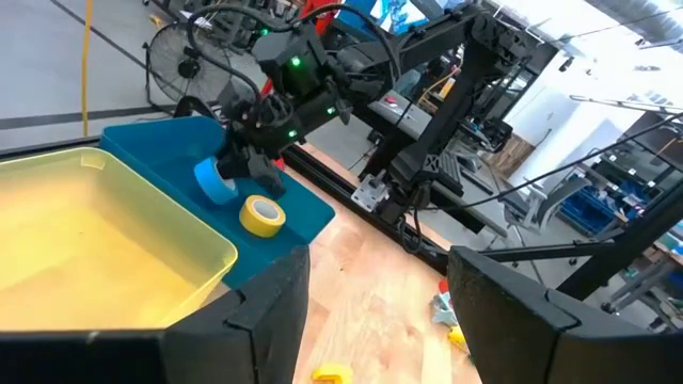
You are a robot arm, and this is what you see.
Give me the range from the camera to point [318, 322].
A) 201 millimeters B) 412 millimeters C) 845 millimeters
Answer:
B)
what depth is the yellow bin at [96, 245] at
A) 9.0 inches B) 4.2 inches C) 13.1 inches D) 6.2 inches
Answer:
C)
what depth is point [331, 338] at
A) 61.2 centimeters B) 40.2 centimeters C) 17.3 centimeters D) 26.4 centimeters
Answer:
B)
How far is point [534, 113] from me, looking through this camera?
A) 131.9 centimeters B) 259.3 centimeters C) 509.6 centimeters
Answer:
C)
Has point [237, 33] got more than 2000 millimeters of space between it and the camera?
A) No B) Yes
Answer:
B)
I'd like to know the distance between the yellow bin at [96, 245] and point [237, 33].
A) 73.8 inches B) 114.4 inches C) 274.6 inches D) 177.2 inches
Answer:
D)
